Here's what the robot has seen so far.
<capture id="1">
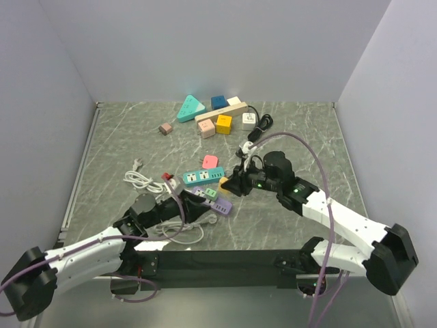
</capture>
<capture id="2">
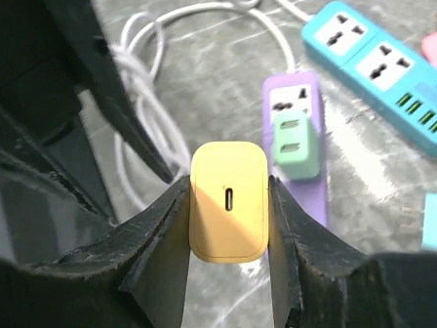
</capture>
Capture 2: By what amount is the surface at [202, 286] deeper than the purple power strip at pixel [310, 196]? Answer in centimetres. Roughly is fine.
5 cm
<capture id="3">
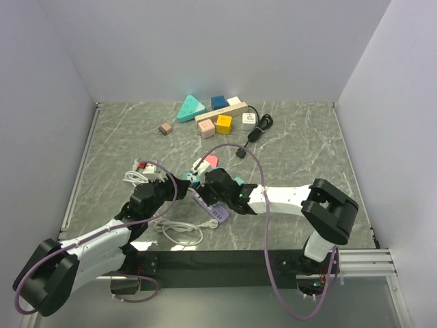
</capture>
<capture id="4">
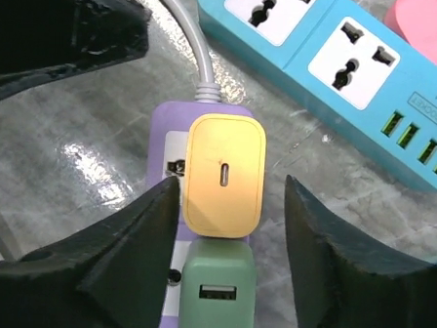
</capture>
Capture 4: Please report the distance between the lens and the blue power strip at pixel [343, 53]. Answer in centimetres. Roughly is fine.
17 cm
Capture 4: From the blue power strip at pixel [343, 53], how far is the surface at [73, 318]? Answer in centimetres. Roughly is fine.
16 cm
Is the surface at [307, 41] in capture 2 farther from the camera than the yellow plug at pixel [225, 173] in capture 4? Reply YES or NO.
YES
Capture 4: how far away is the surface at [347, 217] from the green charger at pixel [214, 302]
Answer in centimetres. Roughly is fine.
10 cm
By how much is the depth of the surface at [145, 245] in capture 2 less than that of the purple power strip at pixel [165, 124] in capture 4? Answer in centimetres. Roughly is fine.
9 cm
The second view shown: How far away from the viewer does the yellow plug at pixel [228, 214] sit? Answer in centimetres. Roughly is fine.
13 cm
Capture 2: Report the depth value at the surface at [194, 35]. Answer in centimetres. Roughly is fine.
42 cm
